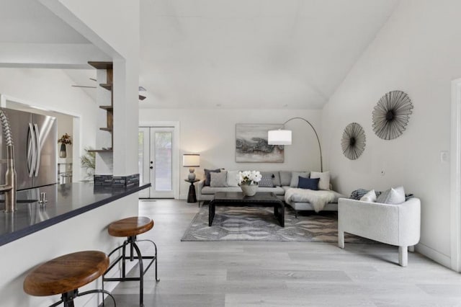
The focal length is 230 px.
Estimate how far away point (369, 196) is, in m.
2.998
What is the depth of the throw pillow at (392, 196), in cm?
280.3
